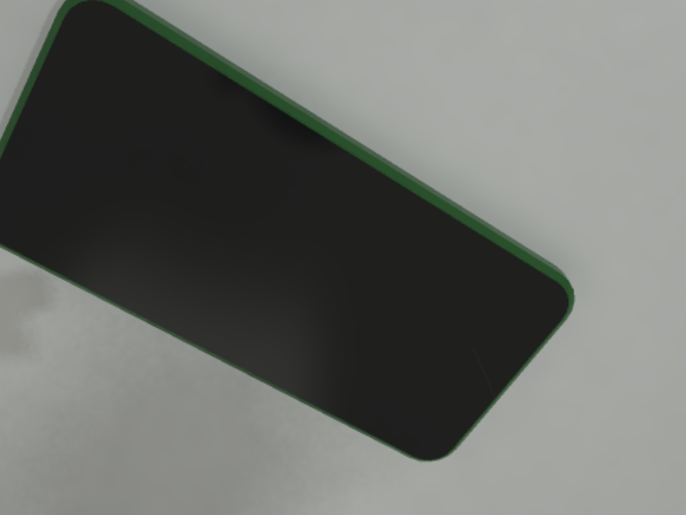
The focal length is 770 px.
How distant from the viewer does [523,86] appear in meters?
0.185

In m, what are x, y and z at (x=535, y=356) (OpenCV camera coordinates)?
(0.054, 0.028, 0.215)

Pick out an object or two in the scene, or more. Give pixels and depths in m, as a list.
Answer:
- phone (262, 231): 0.191 m

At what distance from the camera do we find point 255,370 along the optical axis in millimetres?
207

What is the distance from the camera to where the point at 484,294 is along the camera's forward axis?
0.649 ft

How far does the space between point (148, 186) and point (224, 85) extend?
0.101 feet

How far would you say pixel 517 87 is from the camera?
185 mm

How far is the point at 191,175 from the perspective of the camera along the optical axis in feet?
0.607

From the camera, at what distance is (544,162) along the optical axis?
192 millimetres

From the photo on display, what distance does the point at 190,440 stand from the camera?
0.741 ft

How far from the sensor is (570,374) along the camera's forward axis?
217 mm

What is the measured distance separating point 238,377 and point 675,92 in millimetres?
135

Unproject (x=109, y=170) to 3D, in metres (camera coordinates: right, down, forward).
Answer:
(-0.055, -0.020, 0.185)
